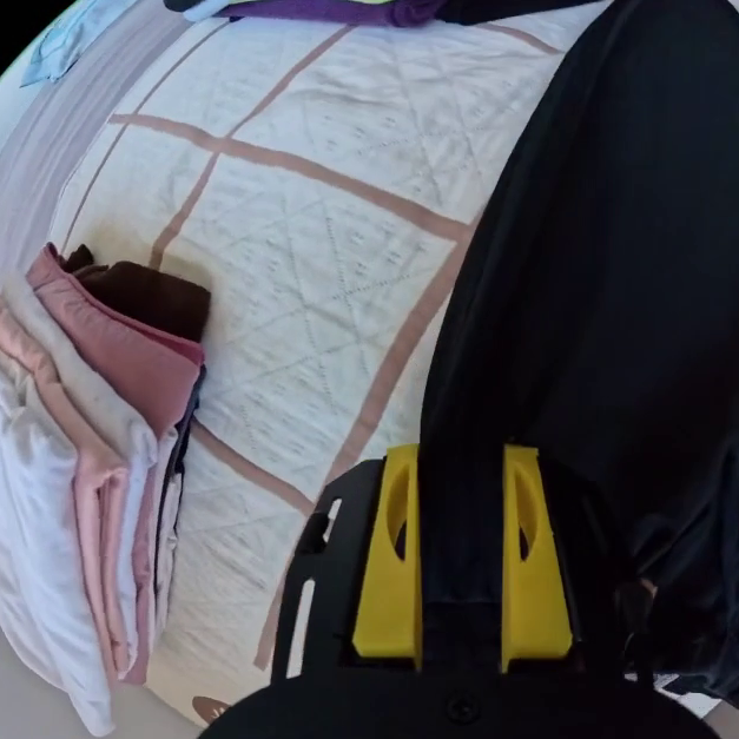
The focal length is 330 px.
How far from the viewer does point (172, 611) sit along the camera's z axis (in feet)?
0.74

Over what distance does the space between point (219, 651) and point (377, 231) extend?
345 millimetres

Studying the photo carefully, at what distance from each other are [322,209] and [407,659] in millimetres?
204

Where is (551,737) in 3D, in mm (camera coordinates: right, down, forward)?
(24, 55, 23)

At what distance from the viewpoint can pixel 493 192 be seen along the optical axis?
15.8 cm

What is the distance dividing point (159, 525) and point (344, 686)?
0.698ft

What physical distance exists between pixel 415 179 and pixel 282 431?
15.8 centimetres

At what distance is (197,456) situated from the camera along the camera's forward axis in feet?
0.68

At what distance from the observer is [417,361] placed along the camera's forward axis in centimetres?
16.9

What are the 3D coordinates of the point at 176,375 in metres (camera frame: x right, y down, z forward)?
(-0.104, -0.002, 0.166)

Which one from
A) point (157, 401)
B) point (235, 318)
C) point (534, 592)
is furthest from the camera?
point (235, 318)

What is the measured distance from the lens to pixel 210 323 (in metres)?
0.20

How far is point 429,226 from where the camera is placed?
0.552ft

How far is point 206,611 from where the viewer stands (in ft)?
0.70

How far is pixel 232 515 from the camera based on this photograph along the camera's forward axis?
201 millimetres

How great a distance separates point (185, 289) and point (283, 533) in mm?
159

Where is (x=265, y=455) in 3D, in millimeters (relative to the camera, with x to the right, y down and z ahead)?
(-64, 48, 192)

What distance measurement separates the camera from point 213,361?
0.667ft

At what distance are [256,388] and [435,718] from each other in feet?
0.60

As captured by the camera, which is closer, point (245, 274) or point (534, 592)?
point (534, 592)

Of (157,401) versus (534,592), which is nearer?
(534,592)

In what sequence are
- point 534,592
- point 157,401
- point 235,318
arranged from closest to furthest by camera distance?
point 534,592, point 157,401, point 235,318

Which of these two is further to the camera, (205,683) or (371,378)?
(205,683)
